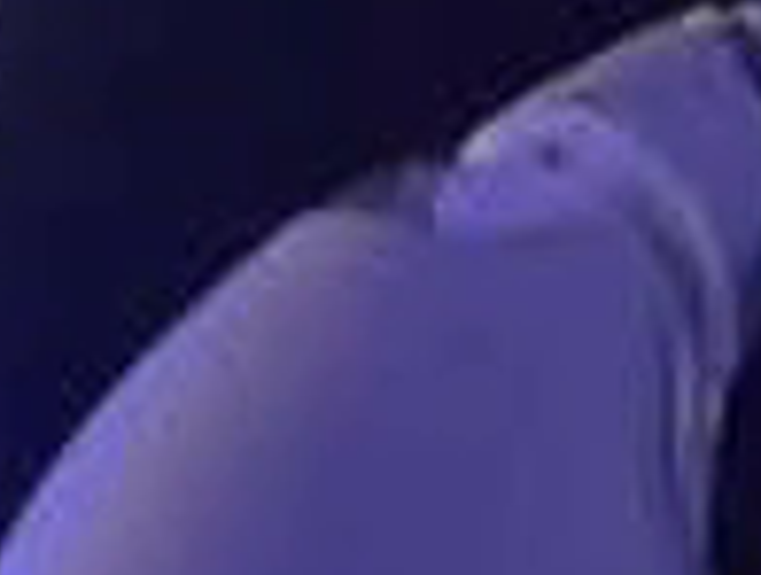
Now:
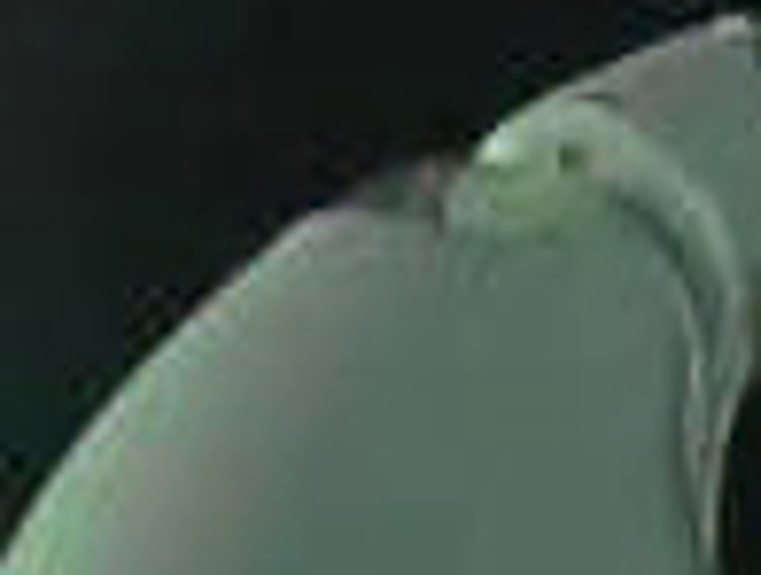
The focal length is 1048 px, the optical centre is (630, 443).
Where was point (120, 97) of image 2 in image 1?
[134, 41]
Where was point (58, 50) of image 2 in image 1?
out of view
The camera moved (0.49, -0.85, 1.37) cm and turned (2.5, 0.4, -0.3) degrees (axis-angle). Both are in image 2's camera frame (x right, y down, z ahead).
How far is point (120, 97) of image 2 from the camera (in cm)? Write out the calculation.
In image 1: (134, 41)
Lens distortion: too large to triangulate
Depth by eye ≈ 97.2 cm
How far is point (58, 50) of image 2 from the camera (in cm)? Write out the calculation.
In image 1: out of view, so can't triangulate
Depth by eye ≈ 105.2 cm
